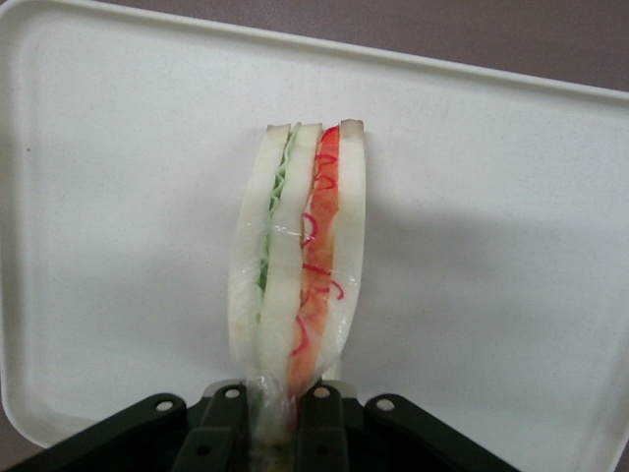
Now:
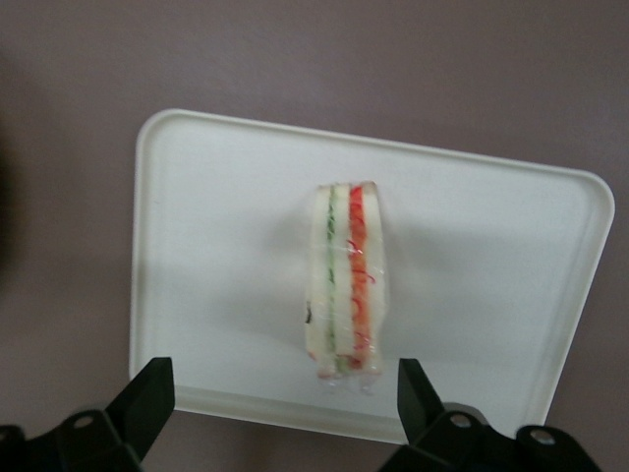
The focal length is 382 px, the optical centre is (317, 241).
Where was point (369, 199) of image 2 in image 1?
[349, 149]
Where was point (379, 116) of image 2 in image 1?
[369, 12]
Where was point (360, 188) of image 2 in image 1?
[337, 130]
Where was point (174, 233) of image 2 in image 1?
[56, 198]
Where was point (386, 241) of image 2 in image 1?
[377, 218]
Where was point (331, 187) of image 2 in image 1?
[289, 129]
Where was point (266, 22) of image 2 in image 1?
out of view
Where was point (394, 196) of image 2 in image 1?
[390, 145]
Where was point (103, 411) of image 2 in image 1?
on the gripper
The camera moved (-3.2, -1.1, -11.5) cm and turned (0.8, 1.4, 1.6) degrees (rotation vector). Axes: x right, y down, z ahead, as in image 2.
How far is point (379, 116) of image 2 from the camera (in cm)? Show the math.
In image 1: (369, 12)
Lens distortion: small
With the camera's turn undone = (369, 12) rotated by (-0.8, -1.4, -1.6) degrees = (353, 19)
Shift in y = 19 - 116 = -97 px
Pixels from centre = 19 - 241 = -222 px
Depth = (focal length * move down - pixels from centre * move ahead) / shift = (382 * (-1.1) - (-222) * (-11.5)) / (-97) = (-420.2 - 2553) / (-97) = -2973.2 / (-97) = 30.7 cm
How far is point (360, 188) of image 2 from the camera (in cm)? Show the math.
In image 1: (337, 130)
Lens distortion: small
With the camera's turn undone = (337, 130) rotated by (-0.8, -1.4, -1.6) degrees = (325, 135)
Shift in y = 135 - 188 = -53 px
Pixels from centre = 135 - 241 = -106 px
Depth = (focal length * move down - pixels from centre * move ahead) / shift = (382 * (-1.1) - (-106) * (-11.5)) / (-53) = (-420.2 - 1219) / (-53) = -1639.2 / (-53) = 30.9 cm
